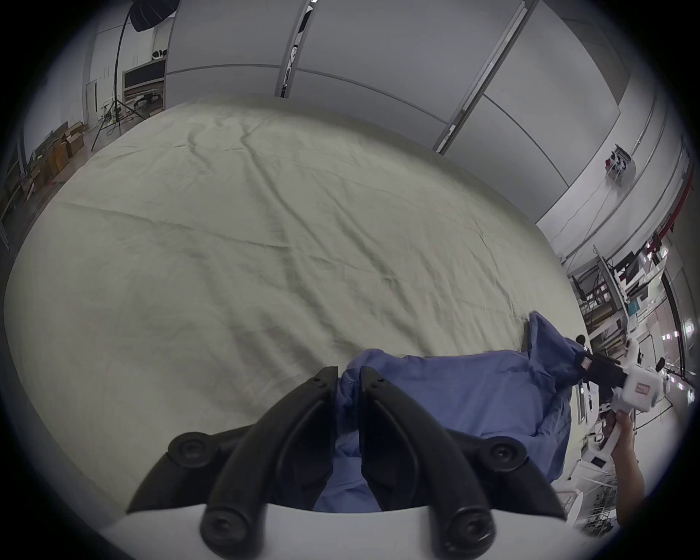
Between pixel (199, 165) and pixel (502, 208), the one that lies farther from the camera is pixel (502, 208).
The z-distance from the camera to pixel (328, 146) is 0.408m.
As the crow flies, pixel (292, 181) to pixel (328, 146) is 0.194m.
Pixel (236, 159) is at a depth of 0.285m.
